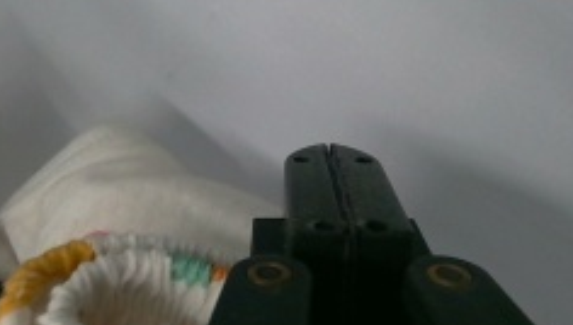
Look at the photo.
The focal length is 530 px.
Relative to the camera, is the spot at (180, 173) nearer than the ribbed cuff @ (125, 284)?
A. No B. Yes

A. No

Relative to the camera, is the spot at (139, 294) nearer than the spot at (486, 129)?
A. No B. Yes

B. Yes

Relative to the camera, is the spot at (552, 64) nearer than the spot at (319, 251)?
A. Yes B. No

B. No

What distance is the spot at (343, 103) from the camera at?
A. 127 mm B. 280 mm

A. 127 mm

